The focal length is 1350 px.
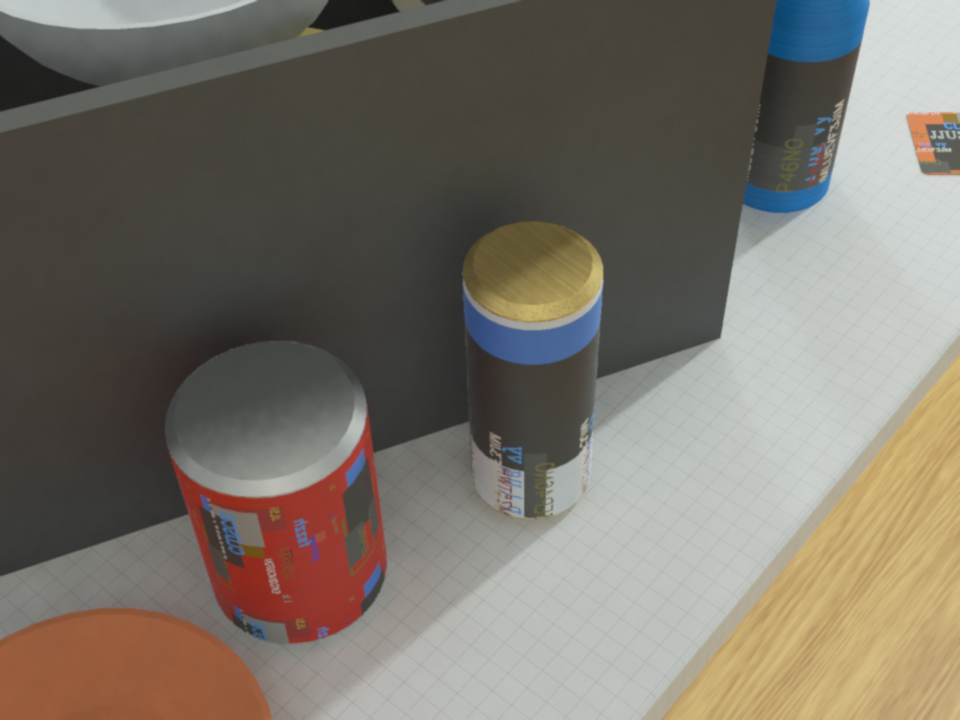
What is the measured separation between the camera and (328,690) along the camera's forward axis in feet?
1.763

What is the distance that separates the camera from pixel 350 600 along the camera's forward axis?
540 millimetres

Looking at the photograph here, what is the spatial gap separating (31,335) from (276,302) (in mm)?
92

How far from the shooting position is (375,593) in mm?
557

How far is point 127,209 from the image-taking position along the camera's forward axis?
1.532ft

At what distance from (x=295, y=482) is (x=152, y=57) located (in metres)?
0.164

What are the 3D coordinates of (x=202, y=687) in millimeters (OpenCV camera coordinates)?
(-108, 127, 524)

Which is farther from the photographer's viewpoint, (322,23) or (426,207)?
(322,23)

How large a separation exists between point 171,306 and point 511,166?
141 millimetres

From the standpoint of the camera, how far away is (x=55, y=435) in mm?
530

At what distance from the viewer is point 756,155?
69.6 centimetres

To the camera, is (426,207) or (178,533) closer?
(426,207)

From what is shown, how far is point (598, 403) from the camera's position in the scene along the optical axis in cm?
63.3

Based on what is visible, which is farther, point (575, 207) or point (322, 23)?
point (322, 23)

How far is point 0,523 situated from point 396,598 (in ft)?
0.544

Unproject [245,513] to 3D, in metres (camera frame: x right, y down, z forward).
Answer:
(-0.083, 0.055, 0.479)

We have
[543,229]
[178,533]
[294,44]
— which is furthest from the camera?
[178,533]

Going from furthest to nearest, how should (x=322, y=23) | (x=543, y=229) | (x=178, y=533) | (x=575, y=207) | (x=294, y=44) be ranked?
1. (x=322, y=23)
2. (x=178, y=533)
3. (x=575, y=207)
4. (x=543, y=229)
5. (x=294, y=44)

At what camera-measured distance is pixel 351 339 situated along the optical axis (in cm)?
55.7

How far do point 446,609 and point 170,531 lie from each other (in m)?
0.128

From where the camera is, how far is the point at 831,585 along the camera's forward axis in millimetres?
1501

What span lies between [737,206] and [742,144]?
0.036m

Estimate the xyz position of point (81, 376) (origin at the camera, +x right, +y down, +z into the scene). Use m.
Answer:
(-0.152, 0.006, 0.514)
